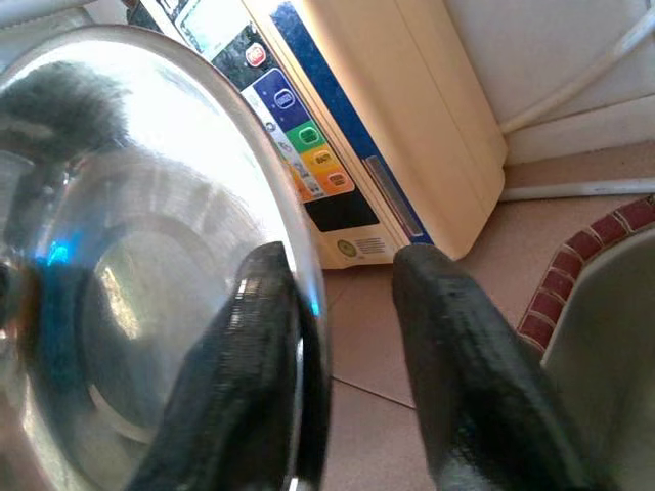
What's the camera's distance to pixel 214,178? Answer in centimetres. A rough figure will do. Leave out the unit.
12
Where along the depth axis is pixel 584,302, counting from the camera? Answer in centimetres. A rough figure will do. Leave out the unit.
26
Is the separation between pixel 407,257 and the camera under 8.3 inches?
Yes.
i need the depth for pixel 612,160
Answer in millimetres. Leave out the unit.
318
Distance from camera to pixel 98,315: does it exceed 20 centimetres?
No.
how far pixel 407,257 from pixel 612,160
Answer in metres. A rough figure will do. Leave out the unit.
0.31
